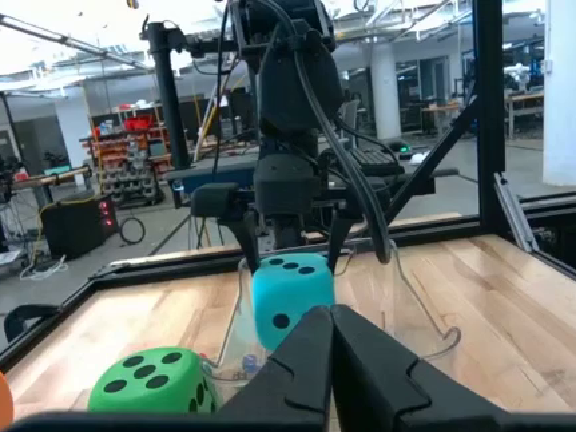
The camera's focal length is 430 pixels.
Input: Would moving the gripper 200 mm in its pointing direction leave it still before the teal die near (292,278)? Yes or no?
Output: Yes
Input: tool tip to the bright green die near (155,381), distance please
I need it in mm.
Output: 249 mm
Input: Which way should the end effector shift to line up with the teal die near (292,278), left or right?
Output: Left
